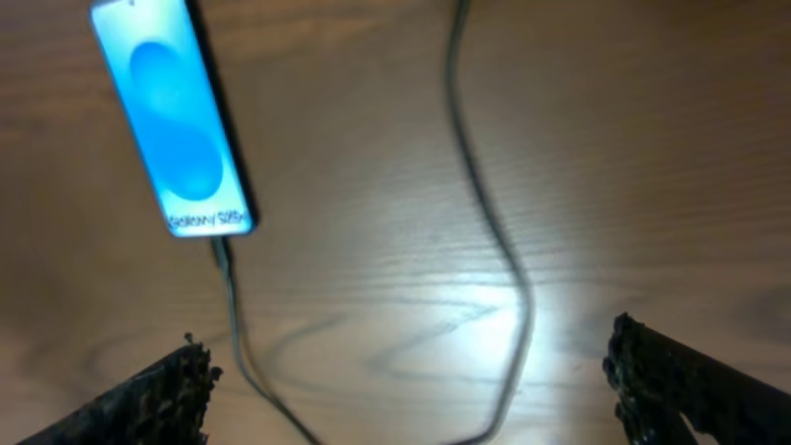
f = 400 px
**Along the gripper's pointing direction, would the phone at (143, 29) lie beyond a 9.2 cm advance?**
yep

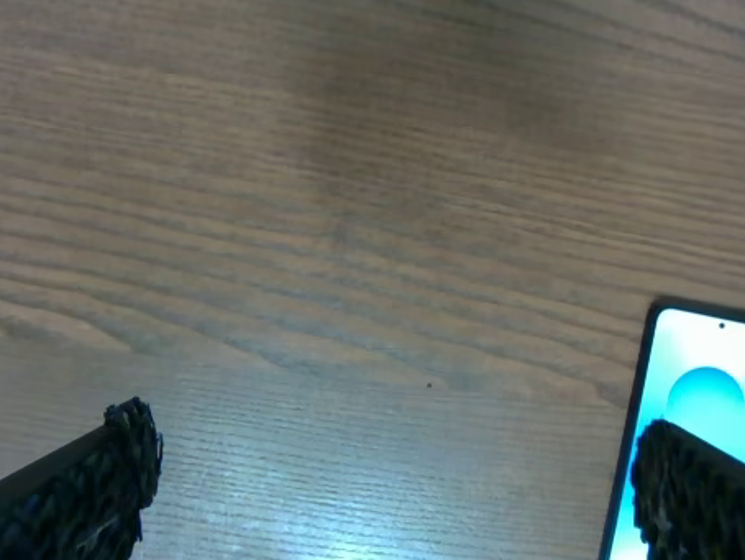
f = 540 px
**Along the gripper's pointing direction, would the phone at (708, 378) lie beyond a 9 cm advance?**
yep

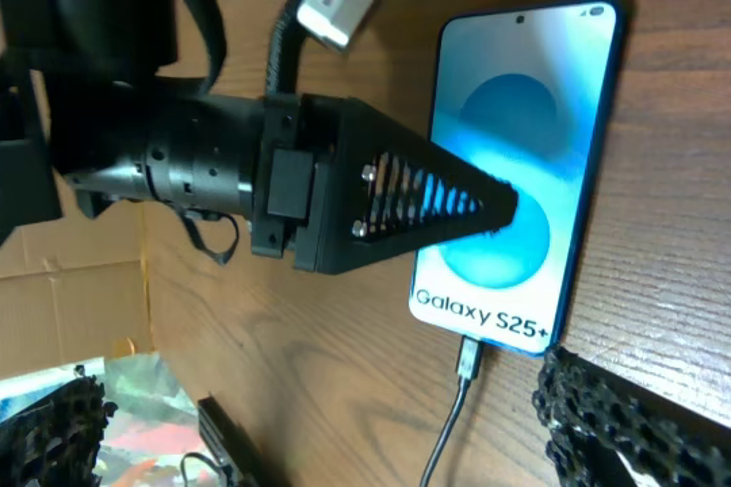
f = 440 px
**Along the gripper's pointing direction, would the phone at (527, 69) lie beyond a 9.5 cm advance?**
yep

